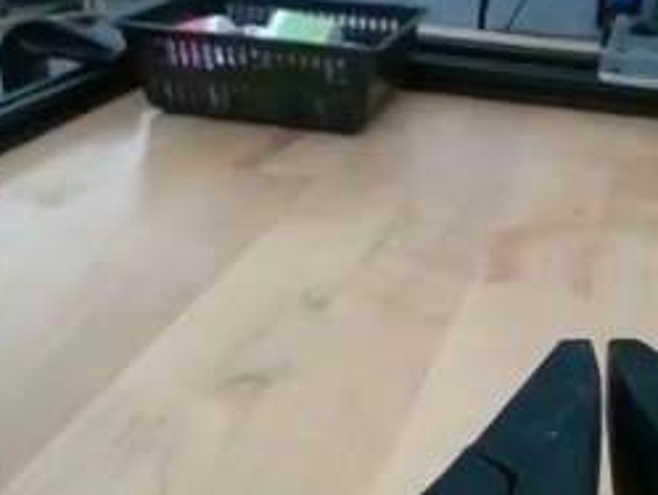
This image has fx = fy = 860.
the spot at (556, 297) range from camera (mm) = 322
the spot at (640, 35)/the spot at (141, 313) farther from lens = spot at (640, 35)
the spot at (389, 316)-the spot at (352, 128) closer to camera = spot at (389, 316)
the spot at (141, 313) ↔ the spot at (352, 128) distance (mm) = 195
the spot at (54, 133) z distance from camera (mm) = 489
